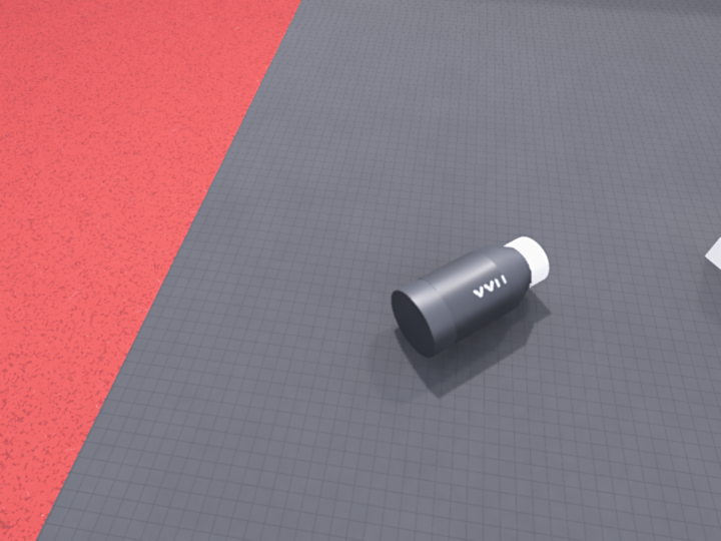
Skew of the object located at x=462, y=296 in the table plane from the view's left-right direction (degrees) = 32°
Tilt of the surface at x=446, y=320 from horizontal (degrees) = 44°
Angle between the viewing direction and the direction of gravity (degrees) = 38°
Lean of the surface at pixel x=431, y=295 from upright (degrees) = 90°
